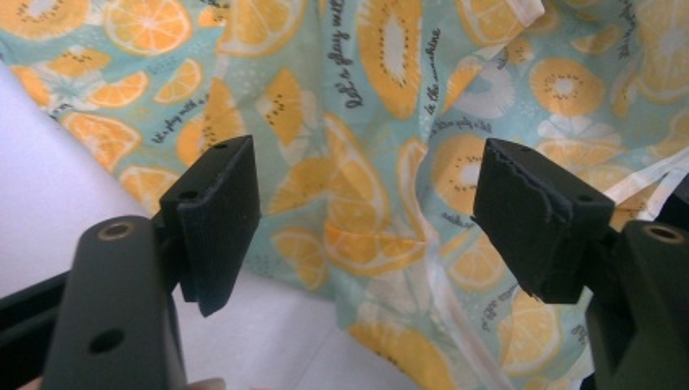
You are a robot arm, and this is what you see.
Operator: What is the distance between the spot at pixel <567, 325> and the fabric near <382, 122>, measured point to point? Answer in m. Reply in plain English.
Robot: Around 0.129 metres.
Operator: How far back from the lens is the spot at pixel <535, 34>? Answer in m. Reply in plain English.
Robot: Roughly 0.215 metres from the viewpoint.
Operator: Can you measure the spot at pixel <537, 242> to the spot at pixel <543, 95>? Answer in m. Reply in plain English.
Robot: Best guess: 0.170 metres.
Operator: Give me the range from the camera to the fabric near <382, 122>. Answer in m. Reply in plain English.
Robot: It's roughly 0.141 metres from the lens.
Operator: If I'm looking through this camera, how far away is the spot at pixel <119, 267>? Answer in m. Reply in plain English.
Robot: Estimated at 0.066 metres.
Operator: The spot at pixel <537, 242> or the spot at pixel <567, 325>, farther from camera? Reply in plain English.
Robot: The spot at pixel <567, 325>.
Operator: Which one's further back, the spot at pixel <134, 197> or the spot at pixel <543, 95>? Reply in plain English.
Robot: That's the spot at pixel <543, 95>.
